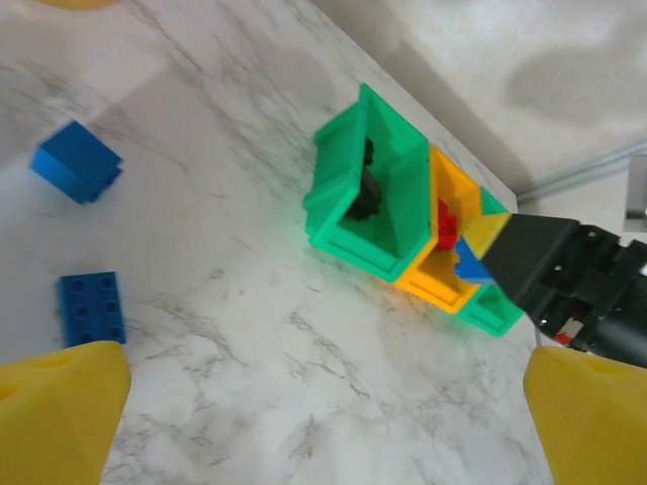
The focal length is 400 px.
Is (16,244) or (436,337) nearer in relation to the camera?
(16,244)

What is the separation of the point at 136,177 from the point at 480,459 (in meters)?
0.516

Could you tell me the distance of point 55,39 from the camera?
0.964 feet

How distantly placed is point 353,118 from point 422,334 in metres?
0.275

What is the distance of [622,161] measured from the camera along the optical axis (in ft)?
2.491

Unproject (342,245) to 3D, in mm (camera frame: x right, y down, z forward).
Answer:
(20, 4, 390)

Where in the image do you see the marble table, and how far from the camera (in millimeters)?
(254, 334), 336 millimeters

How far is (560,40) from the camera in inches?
22.80

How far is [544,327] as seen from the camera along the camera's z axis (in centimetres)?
22.5

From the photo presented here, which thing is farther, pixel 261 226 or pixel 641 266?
pixel 261 226

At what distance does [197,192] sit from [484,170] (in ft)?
2.117

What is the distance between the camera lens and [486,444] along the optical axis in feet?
1.706

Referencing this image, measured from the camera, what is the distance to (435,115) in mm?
739

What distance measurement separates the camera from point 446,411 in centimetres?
48.2

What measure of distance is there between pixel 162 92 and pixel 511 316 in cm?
52.3

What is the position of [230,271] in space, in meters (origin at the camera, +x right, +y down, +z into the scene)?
(-0.078, 0.026, 0.339)

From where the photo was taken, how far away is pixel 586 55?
0.594m

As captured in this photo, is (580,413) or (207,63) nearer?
(580,413)
